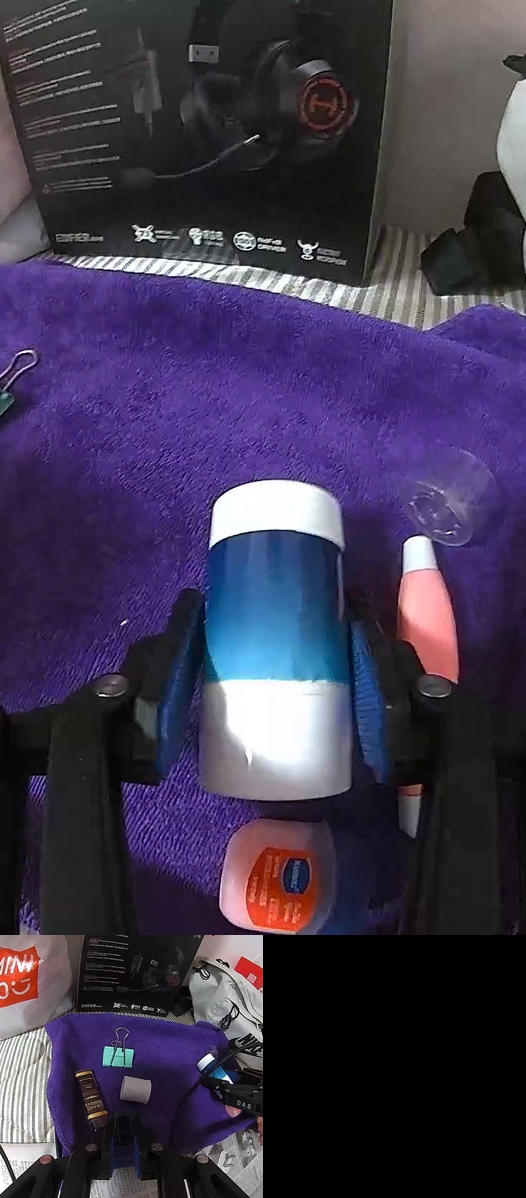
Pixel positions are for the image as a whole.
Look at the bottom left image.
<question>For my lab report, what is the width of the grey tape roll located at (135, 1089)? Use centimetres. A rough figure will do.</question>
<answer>I'd estimate 3 cm.</answer>
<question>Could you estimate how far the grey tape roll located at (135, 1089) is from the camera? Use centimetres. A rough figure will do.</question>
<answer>It's roughly 17 cm from the lens.</answer>
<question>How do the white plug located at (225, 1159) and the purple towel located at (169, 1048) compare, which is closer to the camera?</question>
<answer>Closer: the white plug</answer>
